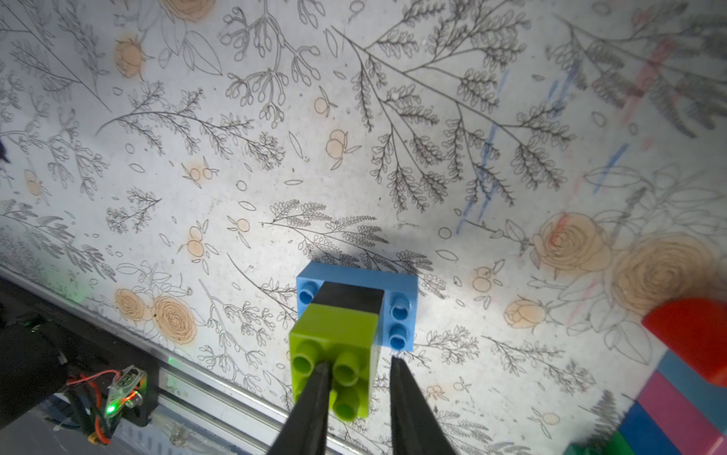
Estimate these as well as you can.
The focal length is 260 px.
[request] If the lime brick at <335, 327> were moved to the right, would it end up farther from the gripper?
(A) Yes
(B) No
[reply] (B)
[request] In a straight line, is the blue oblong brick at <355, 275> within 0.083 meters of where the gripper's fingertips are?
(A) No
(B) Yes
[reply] (B)
